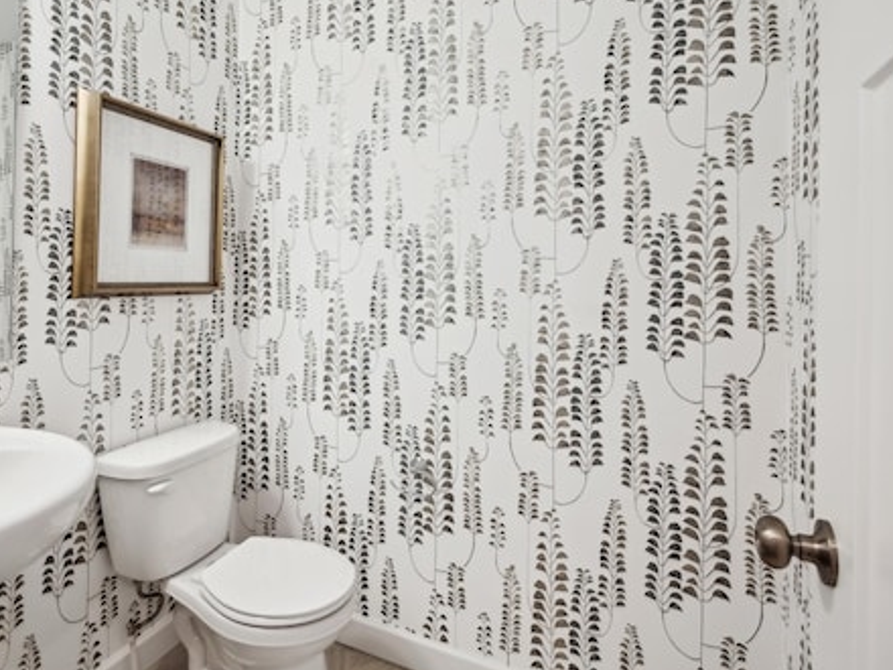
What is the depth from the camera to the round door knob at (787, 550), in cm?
61.6
